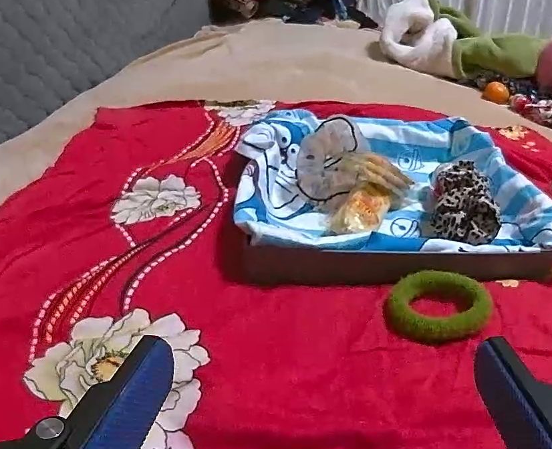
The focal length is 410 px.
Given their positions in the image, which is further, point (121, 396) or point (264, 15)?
point (264, 15)

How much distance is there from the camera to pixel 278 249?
32.7 cm

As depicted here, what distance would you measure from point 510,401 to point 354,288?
0.843 ft

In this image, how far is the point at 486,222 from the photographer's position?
1.158 ft

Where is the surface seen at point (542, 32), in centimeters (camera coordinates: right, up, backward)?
(182.1, 137.1, -222.5)

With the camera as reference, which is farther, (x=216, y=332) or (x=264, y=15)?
(x=264, y=15)

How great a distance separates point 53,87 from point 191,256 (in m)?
0.629

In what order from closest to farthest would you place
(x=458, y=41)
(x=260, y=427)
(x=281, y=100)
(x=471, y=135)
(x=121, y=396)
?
1. (x=121, y=396)
2. (x=260, y=427)
3. (x=471, y=135)
4. (x=281, y=100)
5. (x=458, y=41)

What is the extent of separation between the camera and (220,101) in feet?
2.355

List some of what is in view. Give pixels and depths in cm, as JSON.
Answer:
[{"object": "bed", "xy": [281, 63], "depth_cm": 97.9}, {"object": "blue striped cloth", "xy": [528, 213], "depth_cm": 38.2}, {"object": "grey scrunchie", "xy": [328, 161], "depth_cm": 44.3}]

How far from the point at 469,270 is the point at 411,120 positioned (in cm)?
31.0

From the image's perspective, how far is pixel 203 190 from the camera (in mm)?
455

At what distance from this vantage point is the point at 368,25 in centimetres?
203.5

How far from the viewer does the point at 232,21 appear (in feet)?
5.608

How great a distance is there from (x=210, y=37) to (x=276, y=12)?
0.674 m

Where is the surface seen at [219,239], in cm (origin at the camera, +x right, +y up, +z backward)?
(-5.3, -1.4, -38.6)

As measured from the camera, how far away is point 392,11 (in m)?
1.104

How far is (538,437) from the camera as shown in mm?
65
